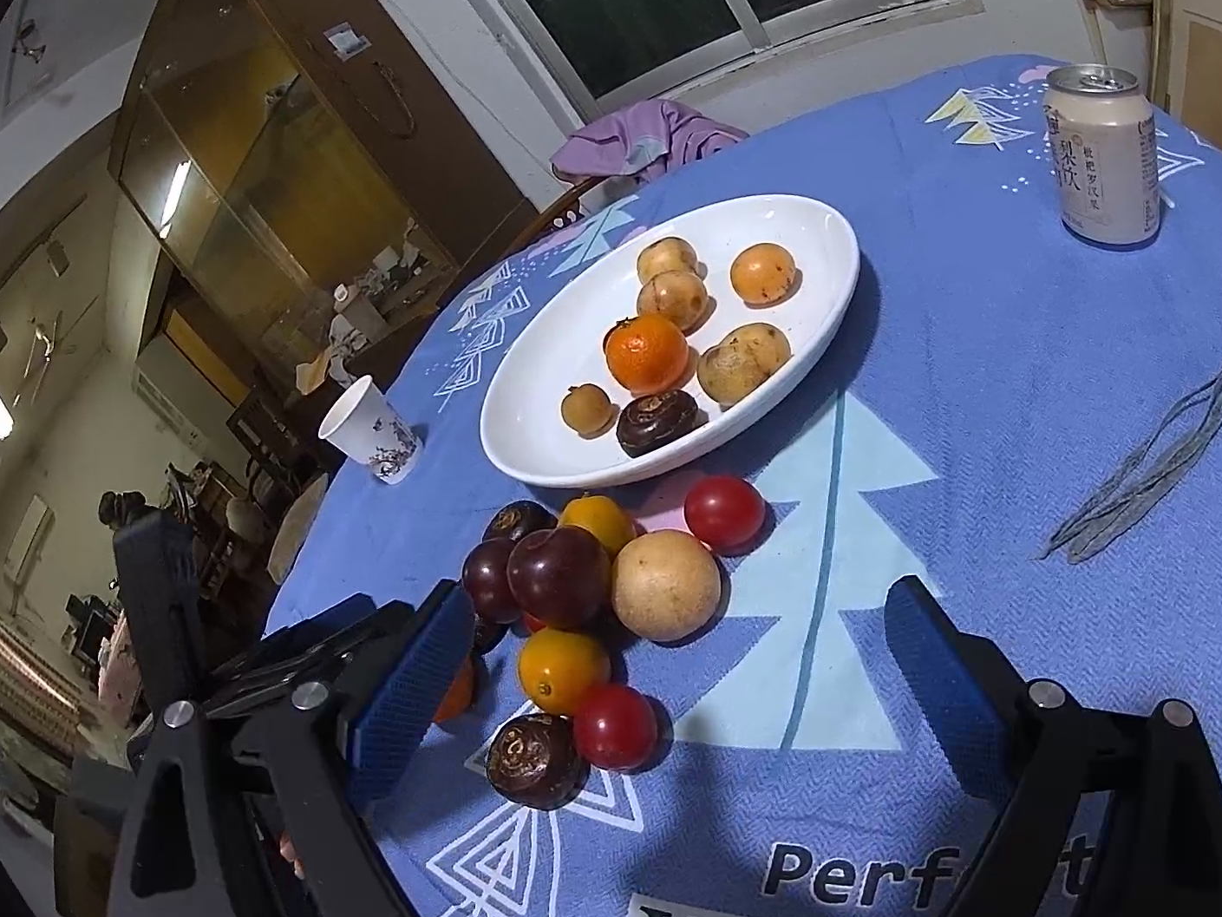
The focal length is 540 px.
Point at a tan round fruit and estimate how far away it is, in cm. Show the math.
Position in the image: (666, 593)
Edges: (666, 530), (666, 641)
Apparent span = 641 - 530 = 111 px
Real span: about 4.3 cm
Distance = focal length * real span / apparent span = 540 * 4.3 / 111 = 20.9 cm
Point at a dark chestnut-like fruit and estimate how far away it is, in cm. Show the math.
Position in the image: (651, 421)
Edges: (618, 438), (694, 400)
Apparent span = sqrt((694 - 618)^2 + (438 - 400)^2) = 85 px
Real span: about 4.1 cm
Distance = focal length * real span / apparent span = 540 * 4.1 / 85 = 26.0 cm
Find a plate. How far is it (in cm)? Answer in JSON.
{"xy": [526, 436], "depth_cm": 32.7}
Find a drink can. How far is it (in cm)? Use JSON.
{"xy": [1094, 170], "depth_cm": 18.0}
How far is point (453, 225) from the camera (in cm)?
121.0
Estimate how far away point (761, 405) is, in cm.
22.8
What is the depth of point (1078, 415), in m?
0.171
